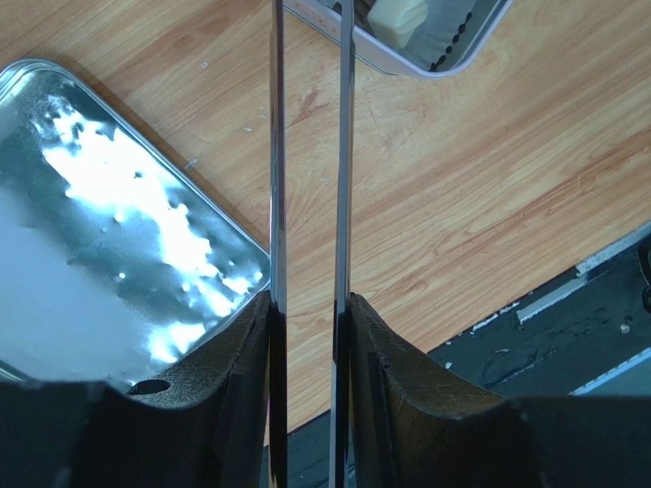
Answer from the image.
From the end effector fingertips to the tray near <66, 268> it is 186mm.
